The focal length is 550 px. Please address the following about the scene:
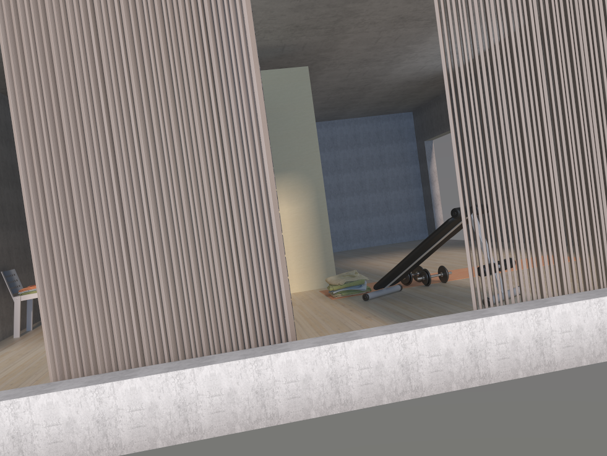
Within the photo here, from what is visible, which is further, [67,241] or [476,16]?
[476,16]

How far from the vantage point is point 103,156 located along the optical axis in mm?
2488

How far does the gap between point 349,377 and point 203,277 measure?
31.9 inches

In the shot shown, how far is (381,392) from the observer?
2.47 meters

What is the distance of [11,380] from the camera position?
12.3 ft

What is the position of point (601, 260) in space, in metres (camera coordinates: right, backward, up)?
(1.56, -2.87, -0.17)

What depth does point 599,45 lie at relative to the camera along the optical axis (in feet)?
9.42

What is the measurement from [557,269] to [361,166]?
9016 mm

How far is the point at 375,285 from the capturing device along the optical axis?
4970 mm

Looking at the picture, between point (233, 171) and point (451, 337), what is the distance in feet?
4.19

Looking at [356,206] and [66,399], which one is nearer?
[66,399]

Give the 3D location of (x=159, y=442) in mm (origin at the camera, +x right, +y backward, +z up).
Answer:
(-608, -2326, -909)

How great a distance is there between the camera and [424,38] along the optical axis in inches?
260

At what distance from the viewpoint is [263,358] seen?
2392 mm

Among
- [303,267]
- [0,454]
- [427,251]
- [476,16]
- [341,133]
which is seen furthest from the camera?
[341,133]

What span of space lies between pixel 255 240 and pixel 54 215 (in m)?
0.91

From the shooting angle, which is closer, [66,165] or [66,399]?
[66,399]

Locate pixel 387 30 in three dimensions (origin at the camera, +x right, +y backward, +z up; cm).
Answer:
(93, -612, 220)

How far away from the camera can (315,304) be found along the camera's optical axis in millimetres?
5187

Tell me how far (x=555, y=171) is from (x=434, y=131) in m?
8.33

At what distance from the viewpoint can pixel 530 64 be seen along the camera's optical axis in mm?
2809

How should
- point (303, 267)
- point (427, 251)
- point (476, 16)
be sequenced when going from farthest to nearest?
point (303, 267)
point (427, 251)
point (476, 16)

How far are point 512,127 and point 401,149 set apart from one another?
30.2 ft
